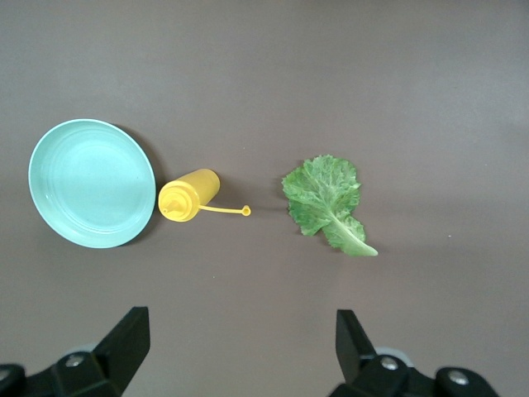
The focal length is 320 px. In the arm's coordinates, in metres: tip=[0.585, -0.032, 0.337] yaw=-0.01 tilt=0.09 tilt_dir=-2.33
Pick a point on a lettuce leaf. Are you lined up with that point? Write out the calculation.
Lettuce leaf: at (325, 203)
Where the gripper would land: (270, 199)
Offset right in the image ~ 0.082 m
Offset up in the image ~ -0.002 m
Image right, in the arm's axes = (cos(yaw), sin(yaw)) = (cos(-0.01), sin(-0.01)) = (1.000, -0.010)
Image up, in the arm's axes = (-sin(yaw), cos(yaw)) = (0.010, 1.000)
Move = offset right * image right + offset up * image up = 0.082 * (1.000, -0.010) + (-0.002) * (0.010, 1.000) = (0.082, -0.003) m
New position = tip + move = (0.585, -0.032) + (0.082, -0.003) = (0.667, -0.035) m
Length of the move = sqrt(0.082**2 + (-0.003)**2) = 0.082 m
Lined up (within 0.02 m)? 0.082 >= 0.02, so no
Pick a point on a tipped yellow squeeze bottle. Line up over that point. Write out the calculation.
Tipped yellow squeeze bottle: at (188, 196)
Where the gripper would land: (270, 199)
Offset right in the image ~ -0.084 m
Offset up in the image ~ 0.030 m
Image right, in the arm's axes = (cos(yaw), sin(yaw)) = (cos(-0.01), sin(-0.01)) = (1.000, -0.010)
Image up, in the arm's axes = (-sin(yaw), cos(yaw)) = (0.010, 1.000)
Move = offset right * image right + offset up * image up = -0.084 * (1.000, -0.010) + 0.030 * (0.010, 1.000) = (-0.084, 0.031) m
New position = tip + move = (0.585, -0.032) + (-0.084, 0.031) = (0.501, -0.001) m
Length of the move = sqrt((-0.084)**2 + 0.031**2) = 0.090 m
Lined up already (within 0.02 m)? 0.090 >= 0.02, so no
